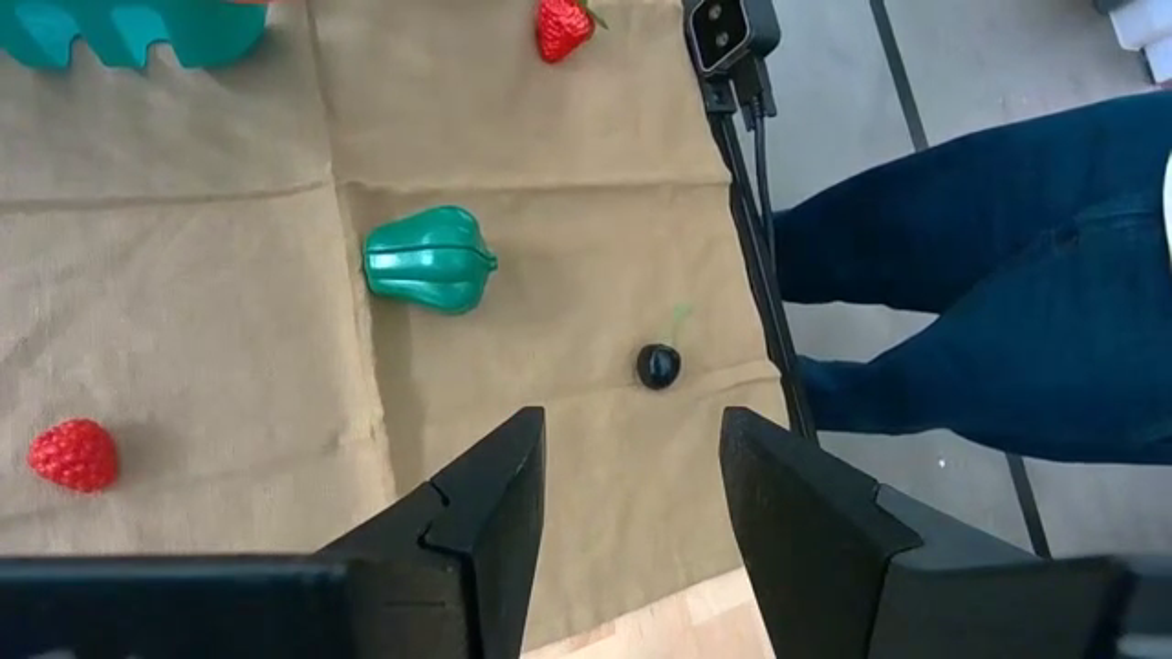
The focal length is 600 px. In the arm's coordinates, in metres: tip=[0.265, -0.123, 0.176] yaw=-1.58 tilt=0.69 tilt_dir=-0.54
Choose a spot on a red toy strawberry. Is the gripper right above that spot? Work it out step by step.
Red toy strawberry: at (75, 451)
Where the gripper would land: (457, 461)
Offset right in the image ≈ -0.139 m
Offset up in the image ≈ 0.002 m
Image right, in the arm's axes = (cos(yaw), sin(yaw)) = (cos(-1.58), sin(-1.58)) = (-0.009, -1.000)
Image up, in the arm's axes = (-sin(yaw), cos(yaw)) = (1.000, -0.009)
Move = offset right · image right + offset up · image up = -0.139 · (-0.009, -1.000) + 0.002 · (1.000, -0.009) = (0.003, 0.139) m
Goal = tip + move = (0.265, -0.123) + (0.003, 0.139) = (0.268, 0.016) m
Distance to move = √(0.003² + 0.139²) = 0.139 m
Lined up (within 0.02 m)? 0.139 ≥ 0.02, so no
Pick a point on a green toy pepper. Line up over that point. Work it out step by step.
Green toy pepper: at (429, 262)
Where the gripper would land: (457, 461)
Offset right in the image ≈ -0.023 m
Offset up in the image ≈ 0.085 m
Image right, in the arm's axes = (cos(yaw), sin(yaw)) = (cos(-1.58), sin(-1.58)) = (-0.009, -1.000)
Image up, in the arm's axes = (-sin(yaw), cos(yaw)) = (1.000, -0.009)
Move = offset right · image right + offset up · image up = -0.023 · (-0.009, -1.000) + 0.085 · (1.000, -0.009) = (0.085, 0.022) m
Goal = tip + move = (0.265, -0.123) + (0.085, 0.022) = (0.350, -0.101) m
Distance to move = √(0.085² + 0.022²) = 0.088 m
Lined up to begin with (within 0.02 m)? 0.088 ≥ 0.02, so no
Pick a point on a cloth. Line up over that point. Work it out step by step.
Cloth: at (290, 394)
Where the gripper would land: (457, 461)
Offset right in the image ≈ -0.073 m
Offset up in the image ≈ 0.027 m
Image right, in the arm's axes = (cos(yaw), sin(yaw)) = (cos(-1.58), sin(-1.58)) = (-0.009, -1.000)
Image up, in the arm's axes = (-sin(yaw), cos(yaw)) = (1.000, -0.009)
Move = offset right · image right + offset up · image up = -0.073 · (-0.009, -1.000) + 0.027 · (1.000, -0.009) = (0.028, 0.073) m
Goal = tip + move = (0.265, -0.123) + (0.028, 0.073) = (0.293, -0.050) m
Distance to move = √(0.028² + 0.073²) = 0.078 m
Lined up to begin with (within 0.02 m)? 0.078 ≥ 0.02, so no
